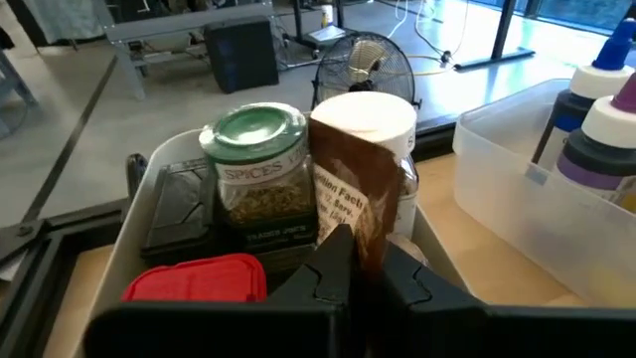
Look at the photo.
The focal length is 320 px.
Q: Find the depth of the surface at (513, 53). (Unit: feet)
A: 8.9 feet
Q: Find the depth of the surface at (399, 86). (Unit: feet)
A: 4.9 feet
Q: Find the depth of the surface at (108, 37). (Unit: feet)
A: 7.3 feet
Q: Find the depth of the surface at (111, 168). (Unit: feet)
A: 6.0 feet
Q: Find the depth of the surface at (459, 103). (Unit: feet)
A: 7.0 feet
